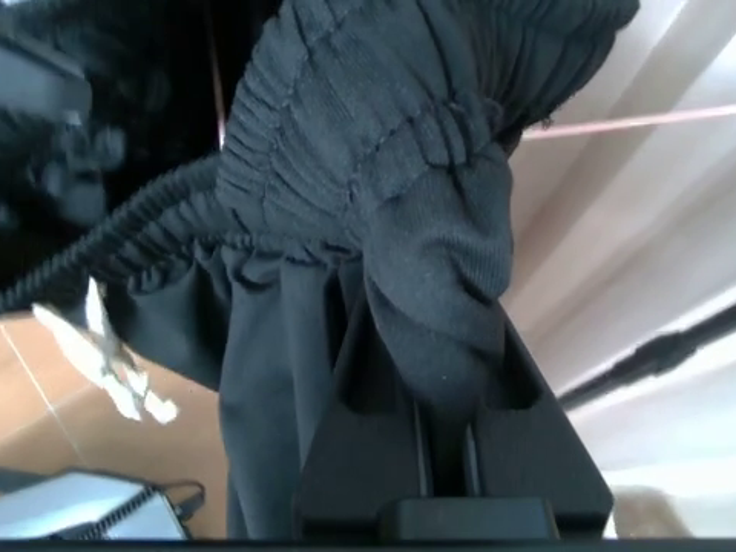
Camera-to-surface at column 687, row 456 range? Use a full sentence.
Answer:
The range from the camera to the surface at column 687, row 456 is 32.2 inches.
Camera-to-surface at column 627, row 284 range? Use a full sentence.
Answer:
The range from the camera to the surface at column 627, row 284 is 30.2 inches.
Camera-to-surface at column 692, row 445 range? Use a full sentence.
Answer:
The range from the camera to the surface at column 692, row 445 is 31.8 inches.
Camera-to-surface at column 718, row 410 range? Use a full sentence.
Answer:
The range from the camera to the surface at column 718, row 410 is 29.8 inches.
Camera-to-surface at column 588, row 322 range? Use a full sentence.
Answer:
The range from the camera to the surface at column 588, row 322 is 34.8 inches.
Camera-to-surface at column 722, row 39 range? Use a full sentence.
Answer:
The range from the camera to the surface at column 722, row 39 is 18.2 inches.
Estimate how far from the lens the surface at column 709, row 42 is. Use a full sentence.
Answer:
From the lens, the surface at column 709, row 42 is about 18.9 inches away.
